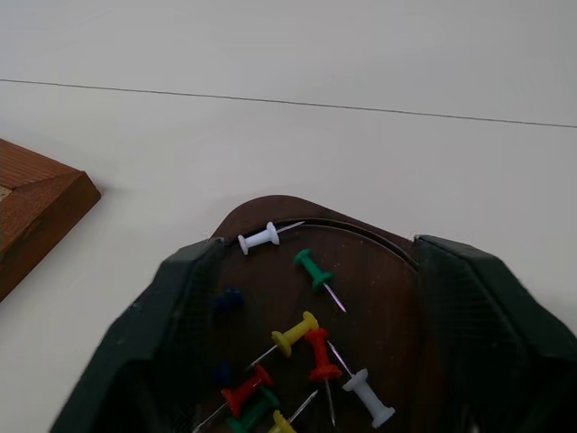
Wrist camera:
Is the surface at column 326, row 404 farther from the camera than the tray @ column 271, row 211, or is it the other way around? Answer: tray @ column 271, row 211
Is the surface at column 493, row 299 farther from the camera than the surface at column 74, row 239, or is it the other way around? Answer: surface at column 74, row 239
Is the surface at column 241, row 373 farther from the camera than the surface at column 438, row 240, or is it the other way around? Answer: surface at column 241, row 373
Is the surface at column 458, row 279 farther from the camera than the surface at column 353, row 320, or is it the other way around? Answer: surface at column 353, row 320
